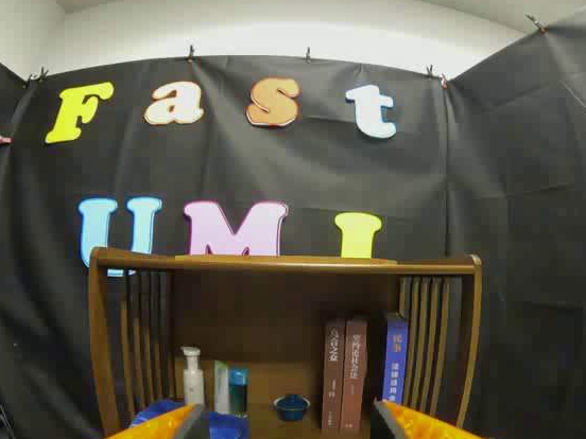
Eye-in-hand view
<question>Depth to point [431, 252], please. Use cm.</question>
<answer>117.5</answer>
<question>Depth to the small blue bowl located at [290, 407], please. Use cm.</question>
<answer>60.7</answer>
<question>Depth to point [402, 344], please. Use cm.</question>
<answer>56.8</answer>
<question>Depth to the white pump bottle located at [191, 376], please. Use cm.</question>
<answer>60.8</answer>
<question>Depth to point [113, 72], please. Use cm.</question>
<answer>132.0</answer>
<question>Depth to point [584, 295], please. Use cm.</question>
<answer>64.2</answer>
